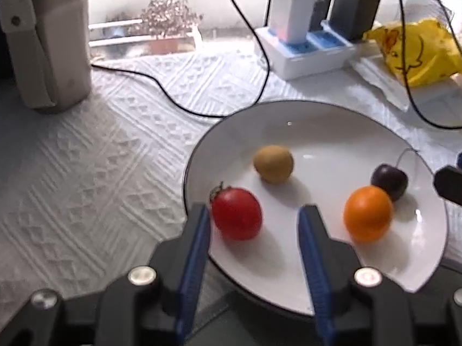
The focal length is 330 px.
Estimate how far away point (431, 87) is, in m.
0.329
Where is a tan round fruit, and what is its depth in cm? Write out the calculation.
Position in the image: (273, 164)
Endpoints: (252, 164), (294, 164)
Apparent size = 294 - 252 = 42 px
True size ~ 2.8 cm
Depth = focal length * true size / apparent size = 330 * 2.8 / 42 = 22.0 cm
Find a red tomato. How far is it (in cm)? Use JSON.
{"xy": [235, 212], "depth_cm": 18.2}
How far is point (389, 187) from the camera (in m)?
0.216
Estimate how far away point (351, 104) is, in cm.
32.2
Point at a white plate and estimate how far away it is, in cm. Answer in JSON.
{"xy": [329, 129], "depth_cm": 26.6}
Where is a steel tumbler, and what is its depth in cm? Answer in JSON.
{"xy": [47, 14], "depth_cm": 19.8}
